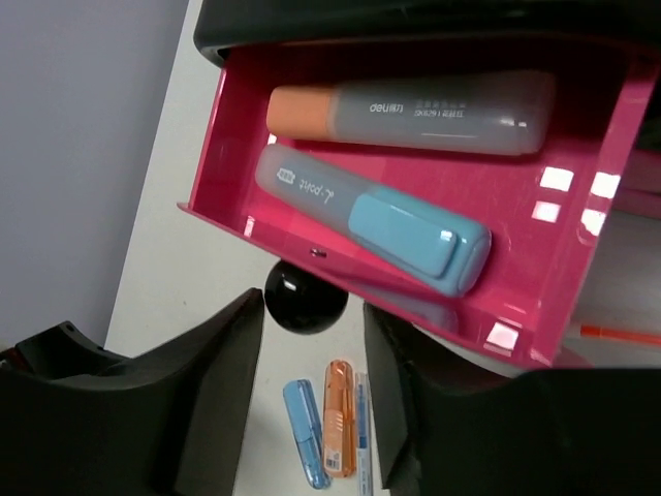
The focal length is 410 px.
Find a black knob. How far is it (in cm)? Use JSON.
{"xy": [304, 304], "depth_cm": 13.7}
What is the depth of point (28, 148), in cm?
61.8
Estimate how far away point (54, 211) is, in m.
0.662
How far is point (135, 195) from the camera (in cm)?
73.9
